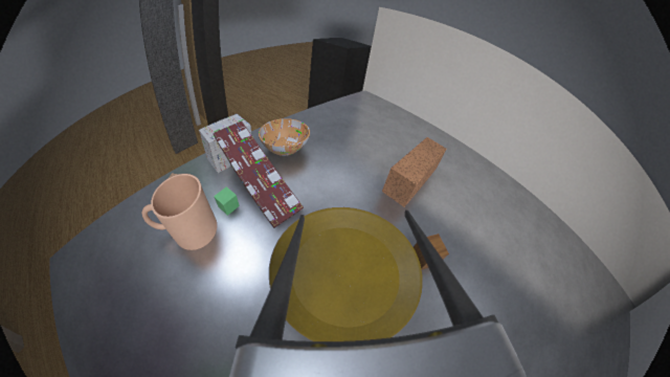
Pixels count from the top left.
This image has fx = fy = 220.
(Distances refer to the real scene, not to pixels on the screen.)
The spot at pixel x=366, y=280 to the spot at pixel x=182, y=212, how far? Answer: about 0.28 m
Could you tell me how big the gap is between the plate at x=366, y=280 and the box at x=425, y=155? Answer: about 0.07 m
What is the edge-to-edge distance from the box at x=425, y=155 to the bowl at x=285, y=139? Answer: about 0.19 m
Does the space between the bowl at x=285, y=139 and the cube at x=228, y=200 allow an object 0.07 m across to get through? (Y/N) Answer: Y
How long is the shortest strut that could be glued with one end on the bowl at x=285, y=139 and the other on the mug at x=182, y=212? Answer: about 0.17 m
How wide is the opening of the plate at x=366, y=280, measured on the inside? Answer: about 0.23 m
